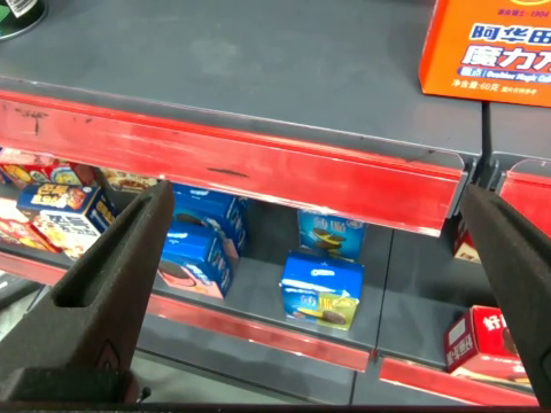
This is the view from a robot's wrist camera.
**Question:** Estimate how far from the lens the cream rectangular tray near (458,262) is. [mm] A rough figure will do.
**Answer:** not in the image

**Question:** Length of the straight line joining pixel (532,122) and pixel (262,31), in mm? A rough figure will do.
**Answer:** 177 millimeters

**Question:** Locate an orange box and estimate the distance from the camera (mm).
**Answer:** (549,52), 171 millimeters

